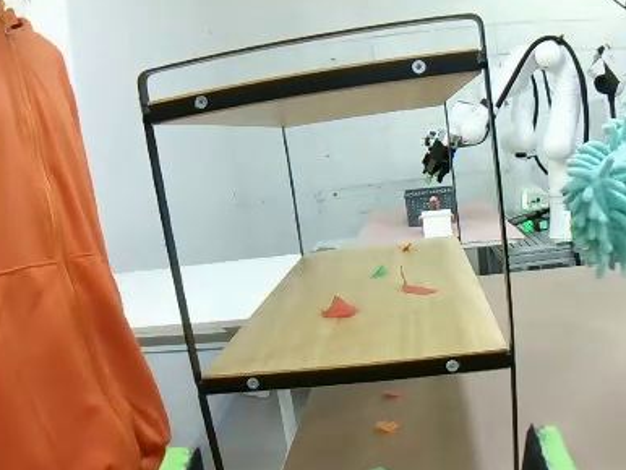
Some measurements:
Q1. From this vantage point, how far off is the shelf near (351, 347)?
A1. ~38.3 cm

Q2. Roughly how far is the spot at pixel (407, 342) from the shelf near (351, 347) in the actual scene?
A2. ~3.8 cm

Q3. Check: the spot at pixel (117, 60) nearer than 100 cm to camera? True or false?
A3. False

